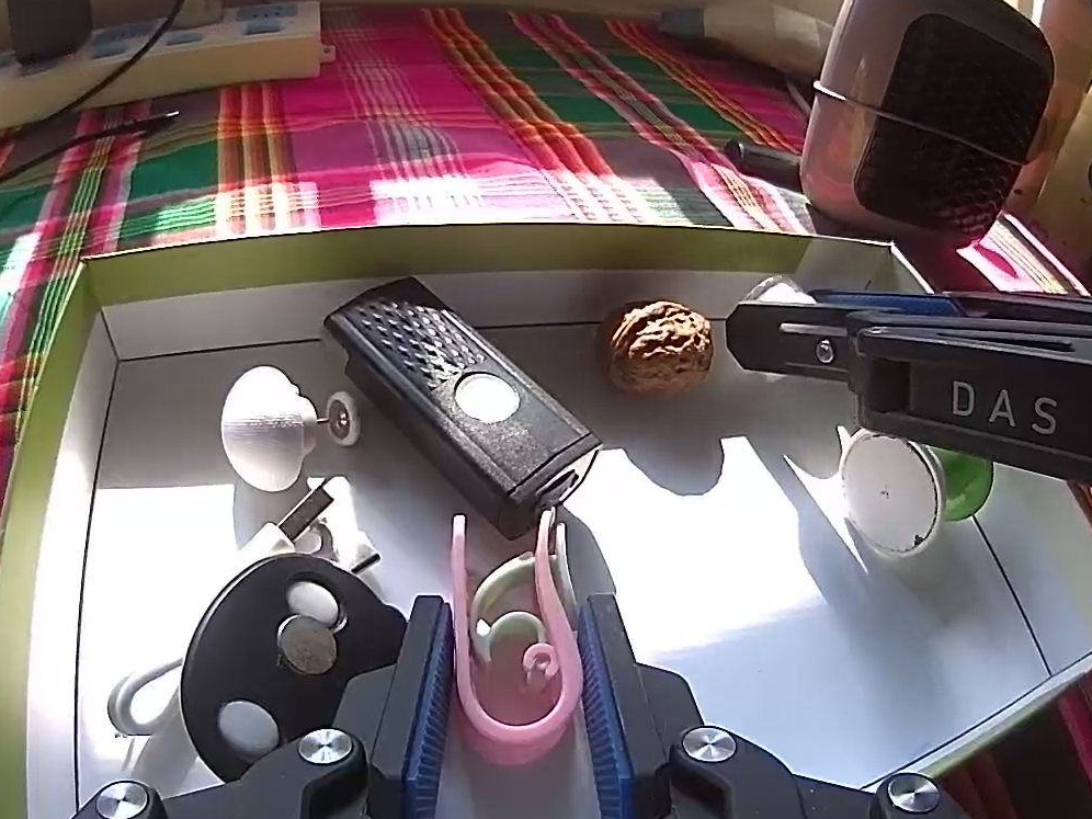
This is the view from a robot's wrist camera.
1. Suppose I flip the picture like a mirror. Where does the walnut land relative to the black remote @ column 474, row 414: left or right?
left
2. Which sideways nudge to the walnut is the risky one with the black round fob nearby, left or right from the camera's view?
left
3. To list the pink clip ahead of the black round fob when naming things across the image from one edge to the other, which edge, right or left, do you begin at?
right
